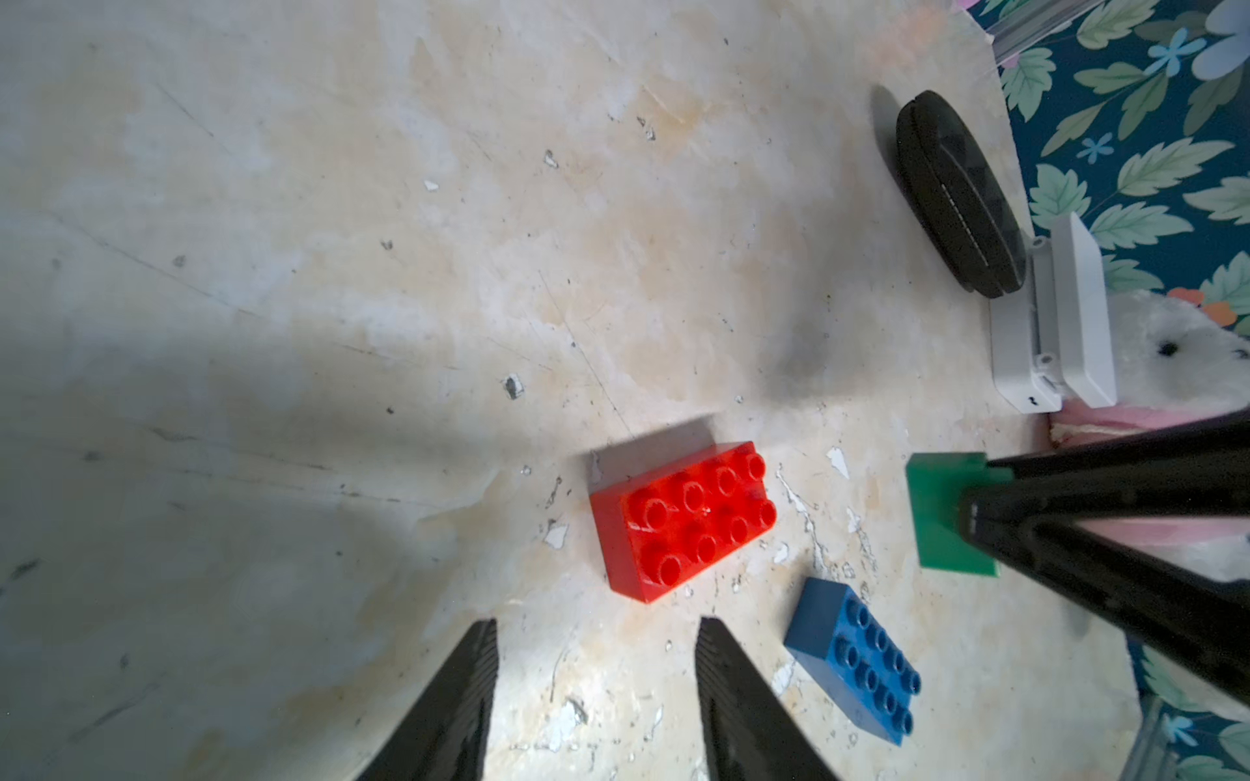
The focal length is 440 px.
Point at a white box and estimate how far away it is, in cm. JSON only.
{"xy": [1056, 323], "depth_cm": 35.1}
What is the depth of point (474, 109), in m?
0.148
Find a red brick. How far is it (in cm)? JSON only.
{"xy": [681, 522], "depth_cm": 13.9}
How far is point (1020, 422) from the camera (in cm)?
37.4
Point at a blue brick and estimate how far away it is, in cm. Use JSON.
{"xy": [854, 665], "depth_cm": 17.1}
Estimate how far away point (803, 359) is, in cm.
22.2
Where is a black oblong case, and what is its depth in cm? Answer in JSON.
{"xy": [958, 196], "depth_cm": 30.2}
